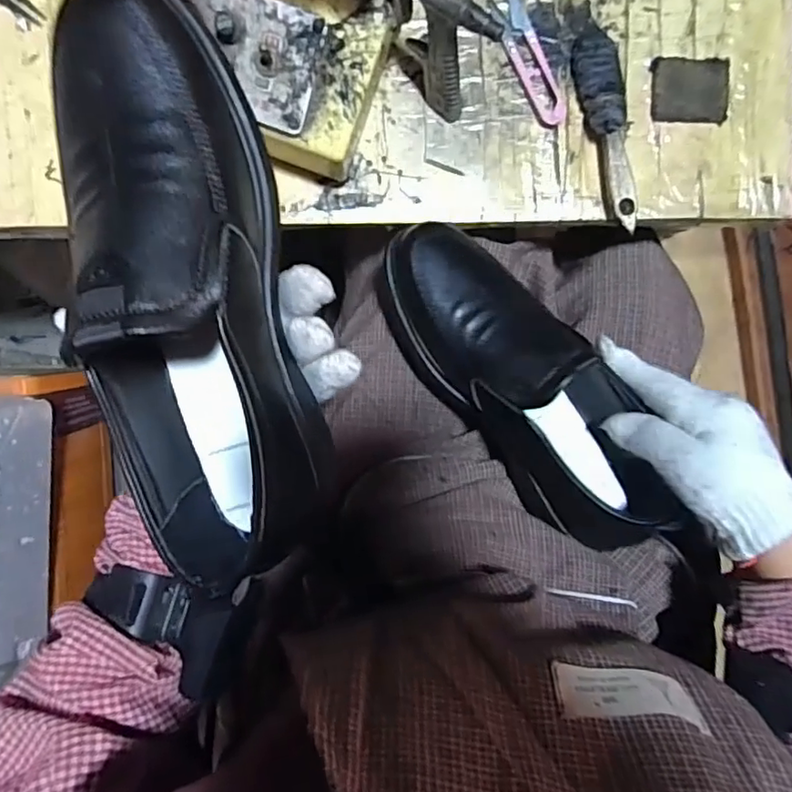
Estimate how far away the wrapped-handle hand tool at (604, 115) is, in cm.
42.2
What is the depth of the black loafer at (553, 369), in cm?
39.8
